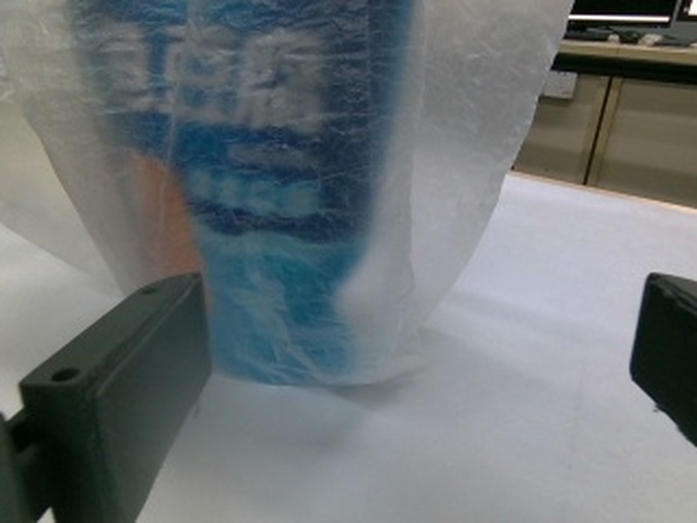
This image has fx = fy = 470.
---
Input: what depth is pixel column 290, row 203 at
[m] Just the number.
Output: 0.193
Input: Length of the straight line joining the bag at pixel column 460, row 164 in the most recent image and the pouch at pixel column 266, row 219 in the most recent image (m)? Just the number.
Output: 0.090
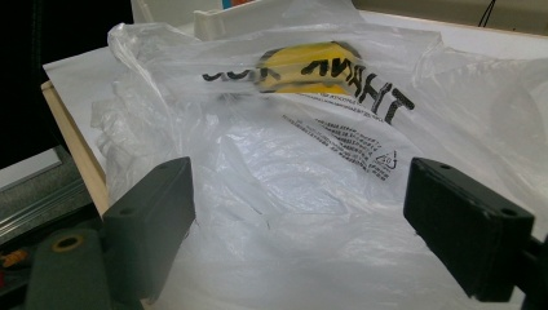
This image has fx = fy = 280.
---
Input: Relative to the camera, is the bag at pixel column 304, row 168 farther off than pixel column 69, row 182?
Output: no
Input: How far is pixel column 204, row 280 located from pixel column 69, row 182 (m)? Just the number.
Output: 1.429
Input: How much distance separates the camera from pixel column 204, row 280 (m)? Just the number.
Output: 0.160
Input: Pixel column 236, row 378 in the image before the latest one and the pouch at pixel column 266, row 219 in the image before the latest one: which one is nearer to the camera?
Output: pouch at pixel column 266, row 219 in the image before the latest one
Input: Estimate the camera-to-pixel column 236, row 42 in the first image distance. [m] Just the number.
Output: 0.172
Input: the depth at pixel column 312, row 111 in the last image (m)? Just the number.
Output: 0.242
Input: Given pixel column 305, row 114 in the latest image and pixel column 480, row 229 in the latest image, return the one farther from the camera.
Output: pixel column 305, row 114 in the latest image
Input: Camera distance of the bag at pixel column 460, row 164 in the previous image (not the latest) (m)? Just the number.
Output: 0.212
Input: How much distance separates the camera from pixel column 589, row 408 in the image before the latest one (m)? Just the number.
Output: 0.223
